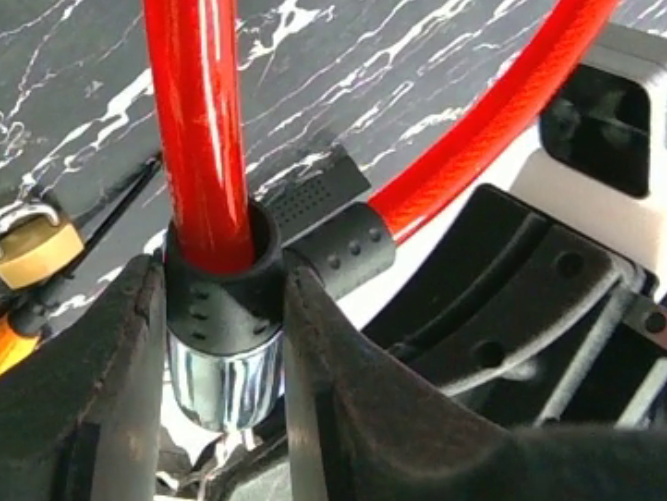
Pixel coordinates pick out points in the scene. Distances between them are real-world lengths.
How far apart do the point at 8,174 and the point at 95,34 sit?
73 millimetres

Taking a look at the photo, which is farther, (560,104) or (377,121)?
(377,121)

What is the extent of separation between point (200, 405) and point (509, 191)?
0.472 ft

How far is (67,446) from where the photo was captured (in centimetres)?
6.6

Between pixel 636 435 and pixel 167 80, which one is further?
pixel 167 80

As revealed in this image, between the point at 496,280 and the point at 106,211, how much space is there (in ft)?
0.643

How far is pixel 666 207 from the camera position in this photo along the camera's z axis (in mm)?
241

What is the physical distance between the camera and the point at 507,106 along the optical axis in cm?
17.1

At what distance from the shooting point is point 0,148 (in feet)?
0.854

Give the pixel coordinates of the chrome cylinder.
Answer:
[224, 381]

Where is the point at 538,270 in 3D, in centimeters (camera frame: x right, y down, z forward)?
(5.5, 0.5, 22.8)

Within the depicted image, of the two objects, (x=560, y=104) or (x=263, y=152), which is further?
(x=263, y=152)

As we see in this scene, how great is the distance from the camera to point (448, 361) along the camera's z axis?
218mm

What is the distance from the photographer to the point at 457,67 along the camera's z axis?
0.483m

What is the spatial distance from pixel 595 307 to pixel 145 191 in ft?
0.702

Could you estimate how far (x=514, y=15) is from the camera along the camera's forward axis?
46.3 centimetres

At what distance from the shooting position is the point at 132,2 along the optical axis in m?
0.234

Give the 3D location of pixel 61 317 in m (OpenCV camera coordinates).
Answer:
(-0.155, 0.038, 0.444)
